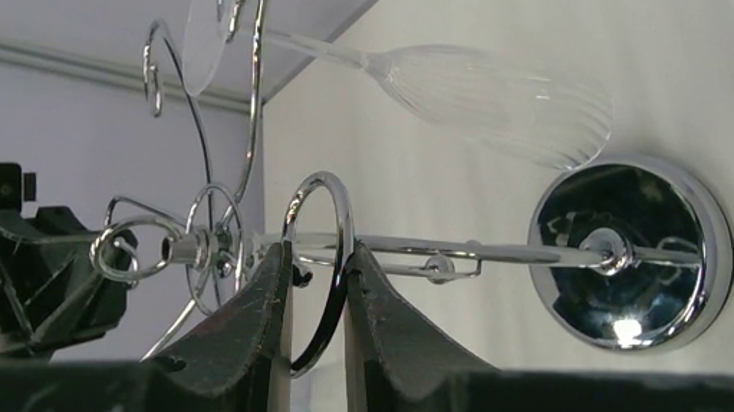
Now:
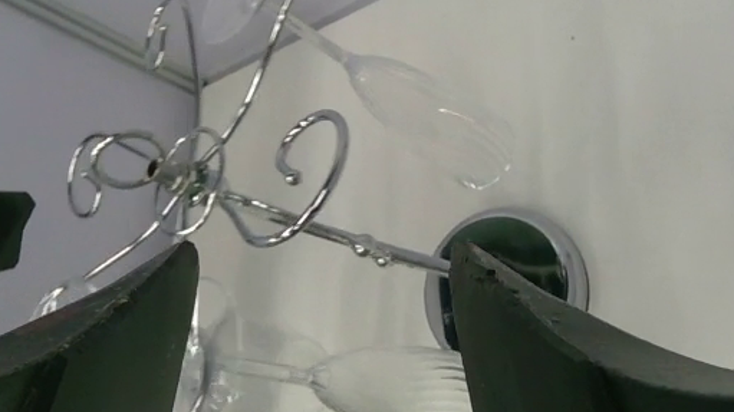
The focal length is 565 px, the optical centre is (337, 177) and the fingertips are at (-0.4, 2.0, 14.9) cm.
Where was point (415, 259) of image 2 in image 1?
[508, 254]
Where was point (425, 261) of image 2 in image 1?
[519, 255]
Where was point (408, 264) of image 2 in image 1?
[503, 261]
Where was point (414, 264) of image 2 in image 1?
[509, 260]
